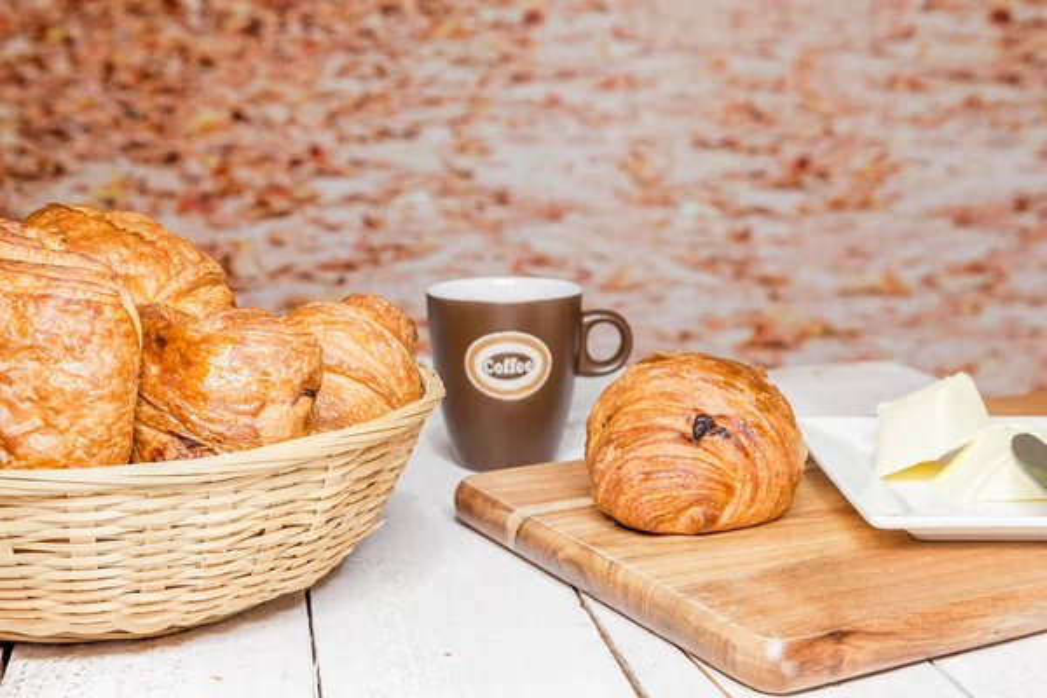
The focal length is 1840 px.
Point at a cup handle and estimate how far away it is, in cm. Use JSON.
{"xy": [618, 355], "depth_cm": 98.4}
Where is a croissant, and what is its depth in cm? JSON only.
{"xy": [693, 447], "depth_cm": 80.1}
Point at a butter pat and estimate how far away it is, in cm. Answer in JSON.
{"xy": [929, 423], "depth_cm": 85.8}
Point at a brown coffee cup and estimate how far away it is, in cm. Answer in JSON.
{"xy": [513, 363], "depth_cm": 92.1}
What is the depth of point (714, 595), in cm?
74.1
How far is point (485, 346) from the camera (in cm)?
91.5
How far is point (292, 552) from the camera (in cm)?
74.7
